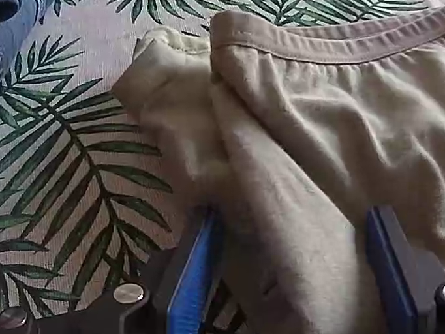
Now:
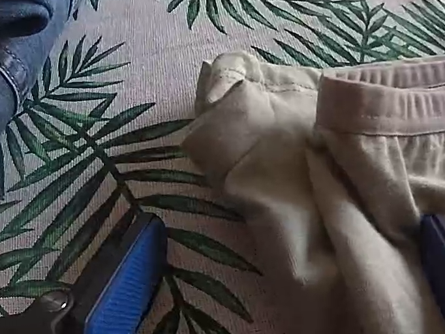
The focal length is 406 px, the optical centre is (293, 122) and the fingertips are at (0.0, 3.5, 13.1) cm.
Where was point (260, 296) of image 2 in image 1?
[176, 210]
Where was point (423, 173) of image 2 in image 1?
[305, 92]
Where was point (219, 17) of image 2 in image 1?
[157, 12]
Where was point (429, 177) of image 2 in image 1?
[311, 95]
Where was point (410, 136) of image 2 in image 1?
[288, 59]
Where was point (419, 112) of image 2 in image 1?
[294, 43]
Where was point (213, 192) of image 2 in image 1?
[143, 136]
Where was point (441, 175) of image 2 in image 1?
[323, 96]
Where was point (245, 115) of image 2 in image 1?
[156, 62]
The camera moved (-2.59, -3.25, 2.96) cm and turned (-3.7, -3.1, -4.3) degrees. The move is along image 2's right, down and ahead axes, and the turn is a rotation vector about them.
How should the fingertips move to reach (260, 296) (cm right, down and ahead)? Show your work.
In image 1: (176, 210)
Lens distortion: noticeable, but triangulation still works here
Corrected for the turn = (176, 210) rotated by (3.7, 3.1, 4.3) degrees = (195, 174)
Disparity in y = 174 - 296 = -122 px
Pixels from centre = 174 - 122 = 52 px
Depth = (focal length · move down - pixels from centre · move ahead) / disparity = (406 · (-3.25) - 52 · 2.96) / (-122) = (-1319.5 - 153.92) / (-122) = -1473.42 / (-122) = 12.1 cm
Right of the camera ≈ -1.1 cm
Down from the camera ≈ 5.5 cm
From the fingertips = (right, down, depth) - fingertips = (-1.1, 5.5, 12.1) - (0.0, 3.5, 13.1) = (-1.1, 2.0, -1.0) cm
Between the fingers? maybe
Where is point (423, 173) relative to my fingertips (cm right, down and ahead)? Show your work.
In image 1: (305, 92)
Lens distortion: small
Corrected for the turn = (305, 92) rotated by (3.7, 3.1, 4.3) degrees = (330, 67)
Disparity in y = 67 - 173 = -106 px
Pixels from centre = 67 - 122 = -55 px
Depth = (focal length · move down - pixels from centre · move ahead) / disparity = (406 · (-3.25) - (-55) · 2.96) / (-106) = (-1319.5 - (-162.8)) / (-106) = -1156.7 / (-106) = 10.9 cm
Right of the camera = (x - centre x) · depth / focal length = (423 - 293) · 10.9 / 406 = 3.5 cm
Down from the camera = (y - centre y) · depth / focal length = (173 - 122) · 10.9 / 406 = 1.4 cm
From the fingertips = (right, down, depth) - fingertips = (3.5, 1.4, 10.9) - (0.0, 3.5, 13.1) = (3.5, -2.1, -2.2) cm
Between the fingers? no
